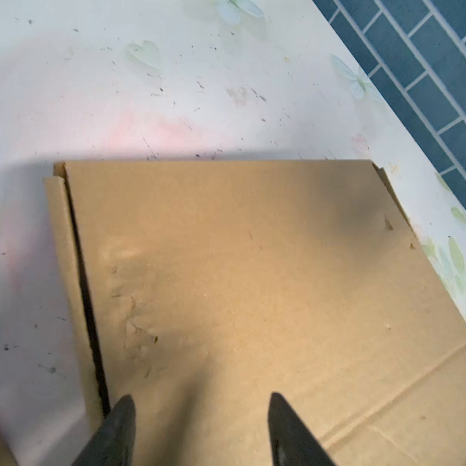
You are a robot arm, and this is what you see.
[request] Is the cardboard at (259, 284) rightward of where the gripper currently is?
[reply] Yep
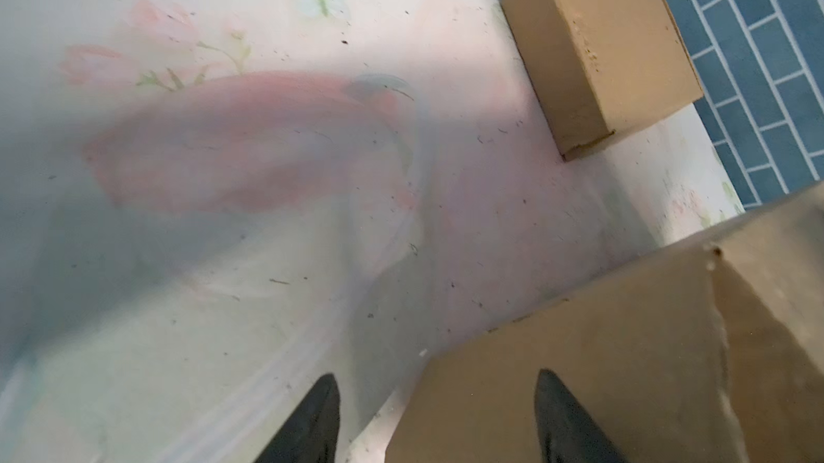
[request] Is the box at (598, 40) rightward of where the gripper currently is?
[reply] Yep
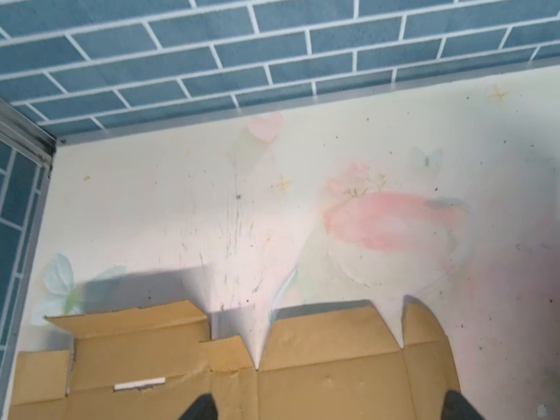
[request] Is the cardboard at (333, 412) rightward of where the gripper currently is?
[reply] Yep
